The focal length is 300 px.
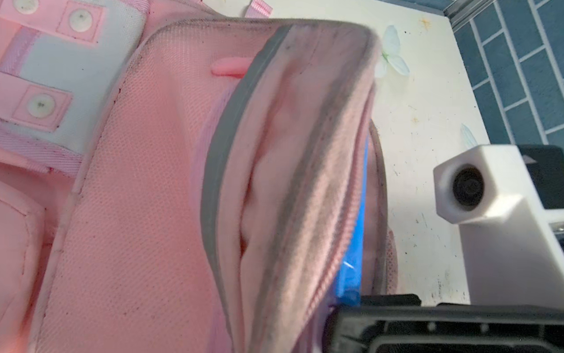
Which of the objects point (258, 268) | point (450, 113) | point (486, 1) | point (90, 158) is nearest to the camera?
point (258, 268)

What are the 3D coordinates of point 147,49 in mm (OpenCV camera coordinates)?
(-88, -75, 195)

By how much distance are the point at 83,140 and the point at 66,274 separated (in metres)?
0.081

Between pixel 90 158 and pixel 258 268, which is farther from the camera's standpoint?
pixel 90 158

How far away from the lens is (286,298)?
77 millimetres

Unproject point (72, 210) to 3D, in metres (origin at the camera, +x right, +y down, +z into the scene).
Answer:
(-0.116, 0.018, 0.153)

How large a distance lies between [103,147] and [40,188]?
0.049 meters

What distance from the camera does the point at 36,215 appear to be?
0.507 ft

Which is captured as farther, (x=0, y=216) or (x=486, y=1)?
(x=486, y=1)

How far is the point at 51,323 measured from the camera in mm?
129

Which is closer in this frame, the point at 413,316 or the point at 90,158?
the point at 413,316

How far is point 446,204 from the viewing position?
14.5 centimetres

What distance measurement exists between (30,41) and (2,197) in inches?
4.09

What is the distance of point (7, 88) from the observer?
0.175m

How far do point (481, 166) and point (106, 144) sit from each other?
0.619 feet

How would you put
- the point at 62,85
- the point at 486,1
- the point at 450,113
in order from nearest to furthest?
the point at 62,85
the point at 450,113
the point at 486,1

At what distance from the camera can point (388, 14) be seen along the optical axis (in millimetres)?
520

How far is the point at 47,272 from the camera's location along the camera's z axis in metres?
0.139

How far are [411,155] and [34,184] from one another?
1.426 feet

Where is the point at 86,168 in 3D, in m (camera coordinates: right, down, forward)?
(-0.113, -0.004, 0.163)

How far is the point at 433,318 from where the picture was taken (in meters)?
0.100

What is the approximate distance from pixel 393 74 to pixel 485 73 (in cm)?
26.3

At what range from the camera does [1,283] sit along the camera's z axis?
137 millimetres
